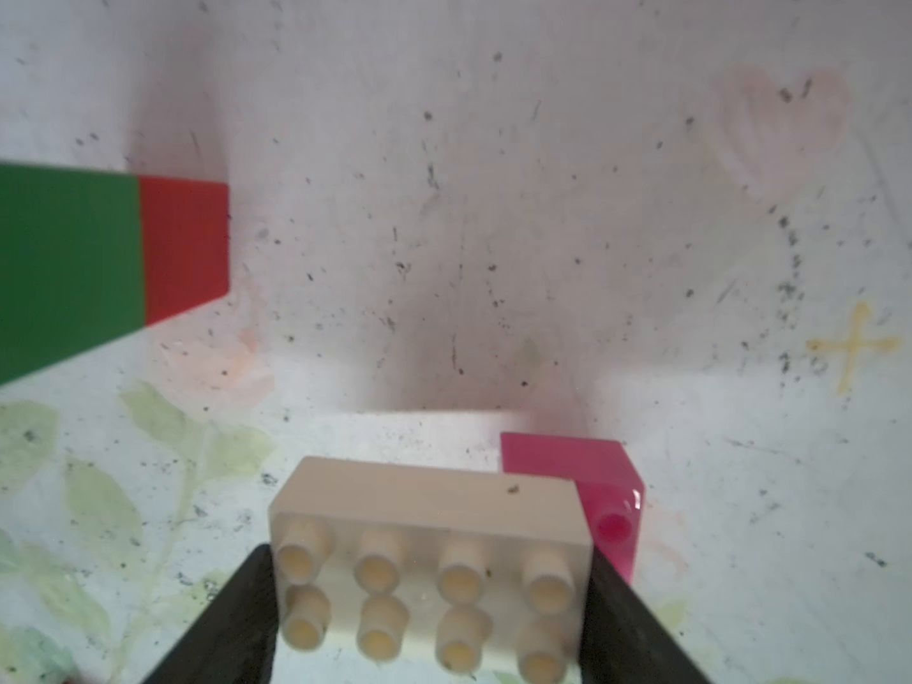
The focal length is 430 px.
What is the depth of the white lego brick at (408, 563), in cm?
8.3
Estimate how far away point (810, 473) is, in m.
0.139
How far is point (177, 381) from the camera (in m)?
0.143
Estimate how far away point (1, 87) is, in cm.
12.4
